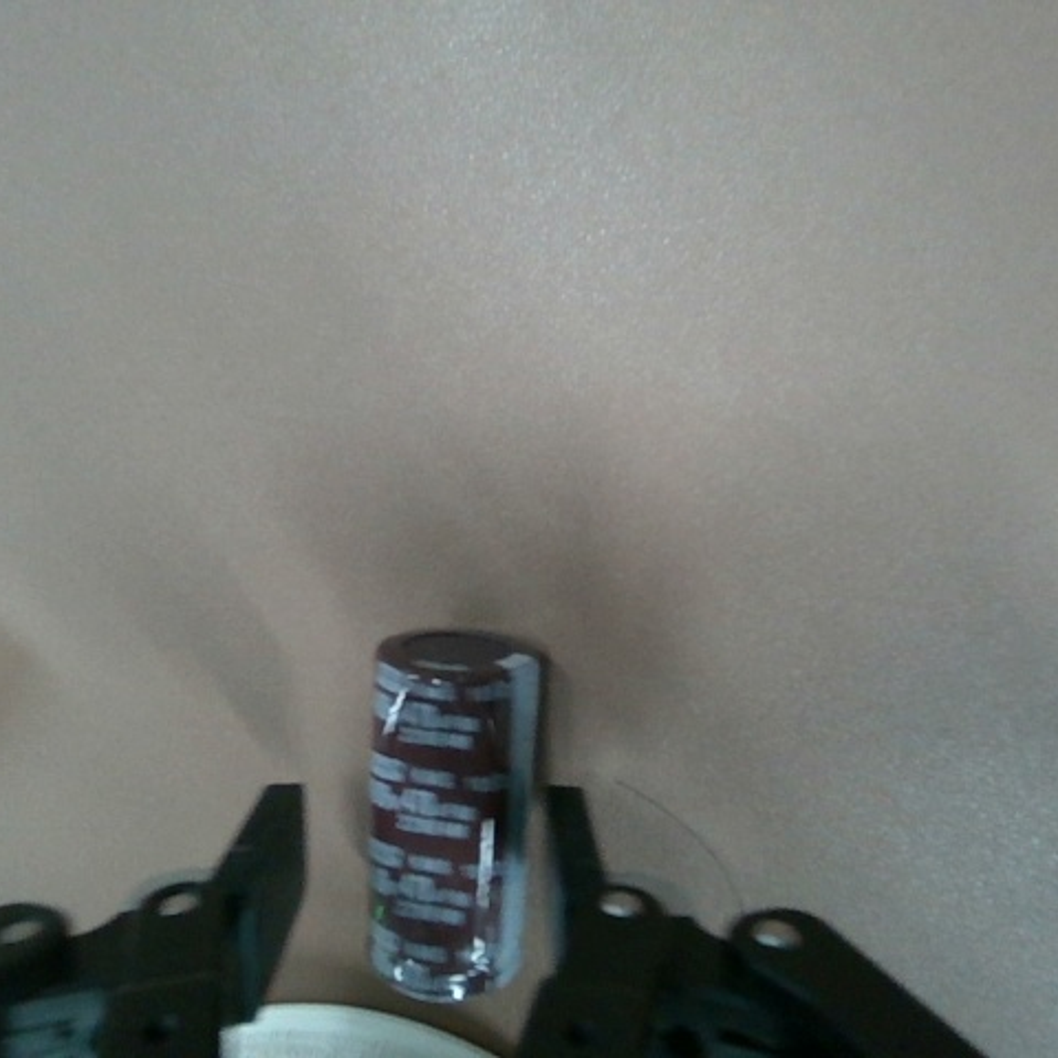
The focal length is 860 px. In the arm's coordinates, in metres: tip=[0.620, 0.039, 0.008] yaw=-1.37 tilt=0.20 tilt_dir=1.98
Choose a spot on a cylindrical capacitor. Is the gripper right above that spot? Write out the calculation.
Cylindrical capacitor: at (448, 810)
Going straight down, the gripper lands at: (420, 861)
Offset right in the image ≈ 0.010 m
Offset up in the image ≈ 0.017 m
Image right, in the arm's axes = (cos(yaw), sin(yaw)) = (cos(-1.37), sin(-1.37)) = (0.199, -0.980)
Image up, in the arm's axes = (-sin(yaw), cos(yaw)) = (0.980, 0.199)
Move = offset right × image right + offset up × image up = 0.010 × (0.199, -0.980) + 0.017 × (0.980, 0.199) = (0.019, -0.006) m
Goal = tip + move = (0.620, 0.039) + (0.019, -0.006) = (0.639, 0.033) m
Length of the move = √(0.019² + (-0.006)²) = 0.01992 m
Lined up (within 0.02 m)? 0.01992 < 0.02, so yes
